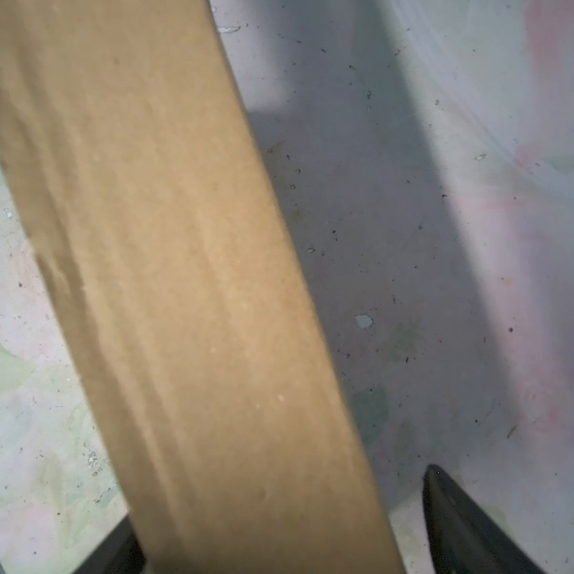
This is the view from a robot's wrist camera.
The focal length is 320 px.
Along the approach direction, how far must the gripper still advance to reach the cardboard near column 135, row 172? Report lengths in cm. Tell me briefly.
1.0 centimetres forward.
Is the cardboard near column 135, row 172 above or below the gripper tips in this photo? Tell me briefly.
In the photo, the cardboard near column 135, row 172 is above the gripper tips.
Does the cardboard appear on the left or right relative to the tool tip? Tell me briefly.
Easy: left.
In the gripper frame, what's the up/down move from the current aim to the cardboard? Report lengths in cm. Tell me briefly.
8.0 centimetres up in the tool frame.
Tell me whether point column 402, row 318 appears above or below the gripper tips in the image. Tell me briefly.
Point column 402, row 318 appears above the gripper tips in the image.
